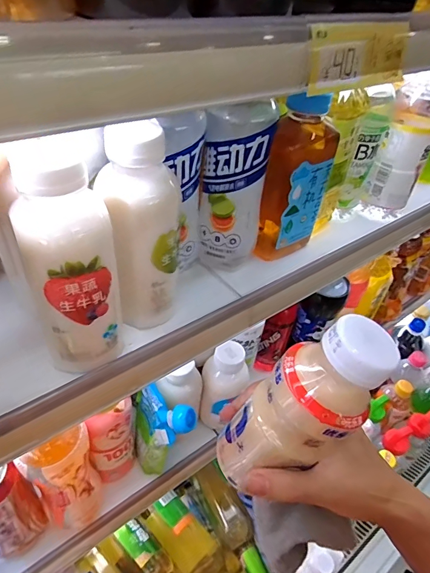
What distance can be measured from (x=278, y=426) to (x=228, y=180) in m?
0.215

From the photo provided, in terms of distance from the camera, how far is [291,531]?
28.5cm

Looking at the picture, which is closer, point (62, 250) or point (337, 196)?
point (62, 250)

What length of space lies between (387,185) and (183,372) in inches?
13.76

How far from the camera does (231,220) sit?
37.3cm

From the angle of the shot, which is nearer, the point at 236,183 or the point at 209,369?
the point at 236,183

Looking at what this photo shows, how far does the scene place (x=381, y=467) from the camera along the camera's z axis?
0.282m

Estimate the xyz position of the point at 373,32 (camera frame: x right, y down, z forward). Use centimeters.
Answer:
(11.1, -17.8, 27.1)

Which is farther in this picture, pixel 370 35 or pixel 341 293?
pixel 341 293

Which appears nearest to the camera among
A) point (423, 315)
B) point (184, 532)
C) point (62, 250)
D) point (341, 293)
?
point (62, 250)

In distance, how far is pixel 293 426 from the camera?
232 mm

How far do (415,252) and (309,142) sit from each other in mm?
396

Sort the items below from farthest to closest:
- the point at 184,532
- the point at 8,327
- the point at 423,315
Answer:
the point at 423,315 → the point at 184,532 → the point at 8,327

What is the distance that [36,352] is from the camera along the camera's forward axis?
12.32 inches

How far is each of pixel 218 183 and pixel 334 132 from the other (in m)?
0.133

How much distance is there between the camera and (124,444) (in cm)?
47.6

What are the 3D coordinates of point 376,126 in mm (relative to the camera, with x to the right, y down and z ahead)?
(186, -184, 445)

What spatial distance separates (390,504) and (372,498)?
0.053 feet

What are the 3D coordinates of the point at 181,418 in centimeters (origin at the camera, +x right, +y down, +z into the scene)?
(-3.7, 15.0, 44.0)

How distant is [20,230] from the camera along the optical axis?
0.755 ft

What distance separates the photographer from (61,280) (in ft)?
0.796

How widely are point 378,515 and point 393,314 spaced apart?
1.769 ft

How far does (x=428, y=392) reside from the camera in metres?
0.760
